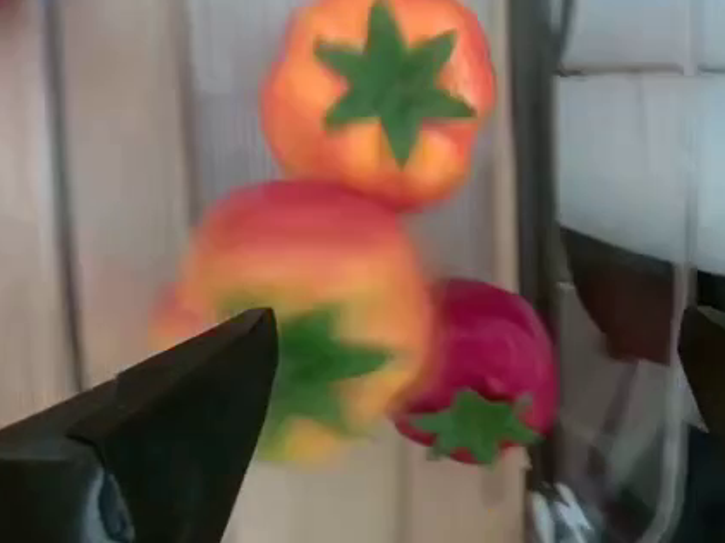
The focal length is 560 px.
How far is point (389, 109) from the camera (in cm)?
16.0
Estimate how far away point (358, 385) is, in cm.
13.8
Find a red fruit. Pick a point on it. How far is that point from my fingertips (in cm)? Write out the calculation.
Where the fingertips would meet: pixel (479, 336), depth ≈ 11.0 cm
Red fruit: pixel (481, 411), depth ≈ 17.9 cm
Ahead = object depth - fingertip depth = 17.9 - 11.0 = 6.9 cm
Right of the fingertips ≈ 0.7 cm
Down from the fingertips ≈ 3.6 cm
Straight-line distance = sqrt(ahead^2 + right^2 + down^2) = sqrt(6.9^2 + 0.7^2 + 3.6^2) = 7.8 cm
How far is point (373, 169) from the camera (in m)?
0.162
